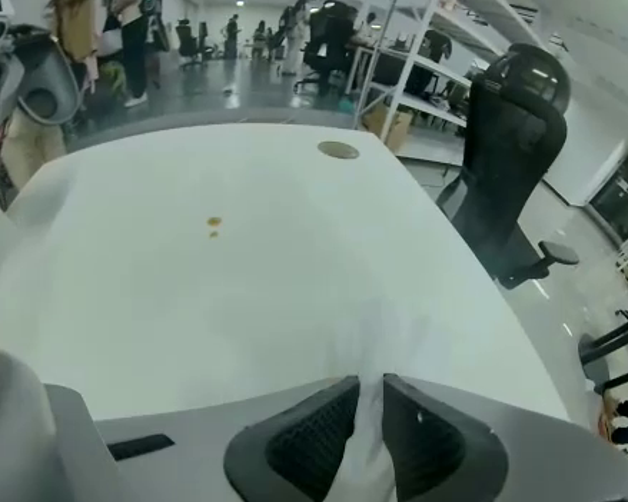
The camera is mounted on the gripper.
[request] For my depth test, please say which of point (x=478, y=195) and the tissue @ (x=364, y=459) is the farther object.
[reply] Point (x=478, y=195)
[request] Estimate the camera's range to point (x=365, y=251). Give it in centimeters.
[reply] About 17.0 centimeters
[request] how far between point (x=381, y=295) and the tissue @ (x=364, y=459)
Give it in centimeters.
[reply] About 10.2 centimeters
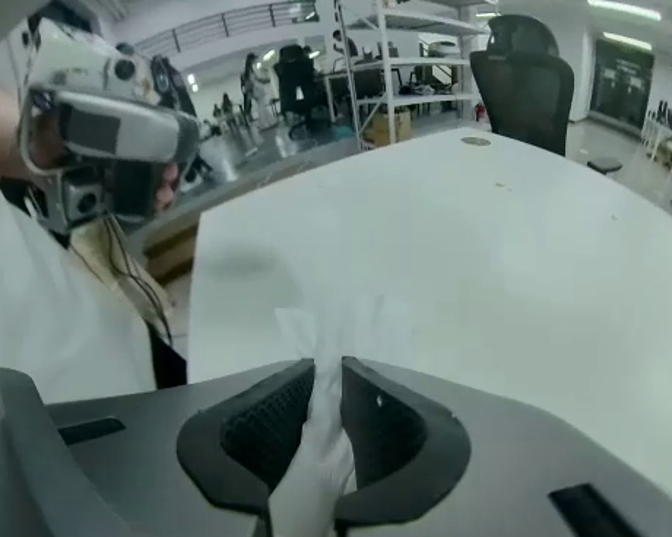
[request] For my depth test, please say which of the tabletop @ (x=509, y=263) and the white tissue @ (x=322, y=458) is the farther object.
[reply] The tabletop
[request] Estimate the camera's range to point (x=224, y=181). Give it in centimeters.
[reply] About 210.6 centimeters
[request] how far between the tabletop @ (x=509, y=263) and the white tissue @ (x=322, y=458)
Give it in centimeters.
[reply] About 18.9 centimeters
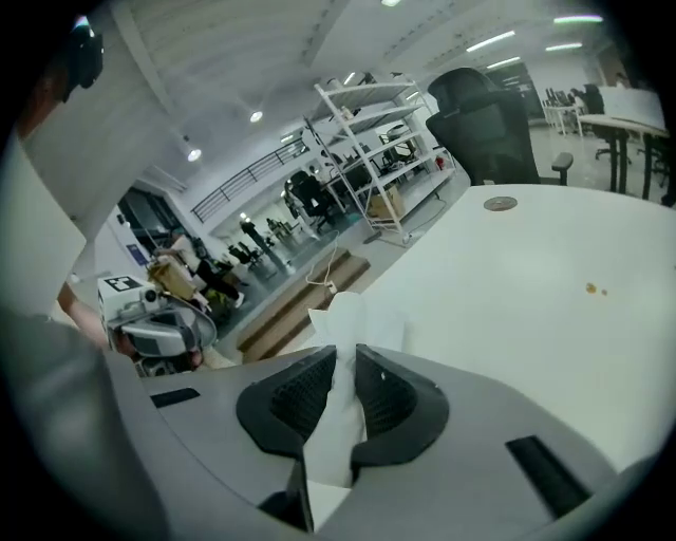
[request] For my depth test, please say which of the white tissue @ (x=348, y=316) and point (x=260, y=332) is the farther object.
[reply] Point (x=260, y=332)
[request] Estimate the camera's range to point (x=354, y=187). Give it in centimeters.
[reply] About 231.0 centimeters
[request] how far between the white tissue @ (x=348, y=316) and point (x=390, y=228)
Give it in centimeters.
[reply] About 226.5 centimeters
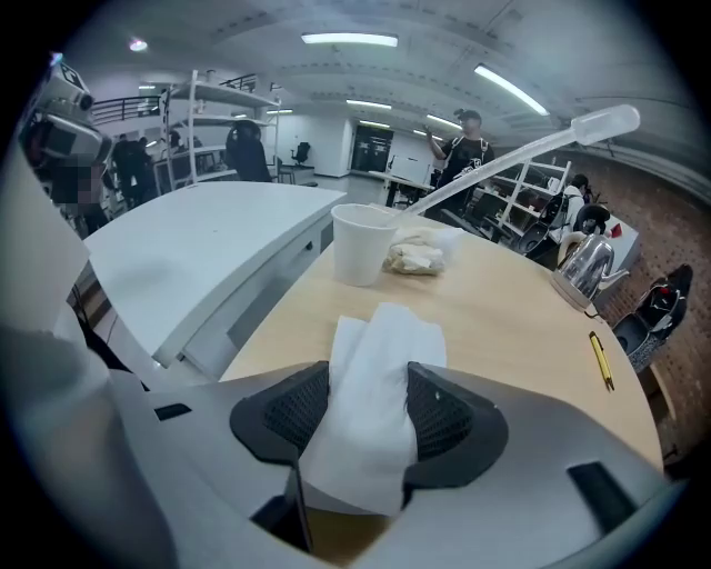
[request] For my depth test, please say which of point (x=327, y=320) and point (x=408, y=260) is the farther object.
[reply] Point (x=408, y=260)
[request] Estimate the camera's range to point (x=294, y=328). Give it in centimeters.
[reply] About 12.6 centimeters
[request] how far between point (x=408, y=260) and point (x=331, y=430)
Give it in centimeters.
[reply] About 18.4 centimeters
